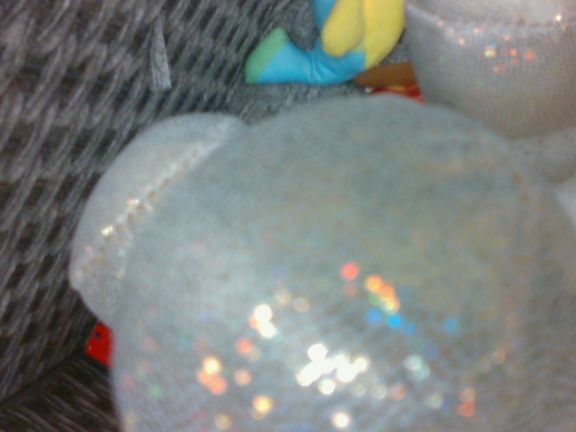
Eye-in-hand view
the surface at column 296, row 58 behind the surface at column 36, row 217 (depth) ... 14.4cm
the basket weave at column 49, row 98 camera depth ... 31.4cm
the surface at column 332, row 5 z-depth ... 49.2cm
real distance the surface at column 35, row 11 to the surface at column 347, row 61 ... 26.9cm
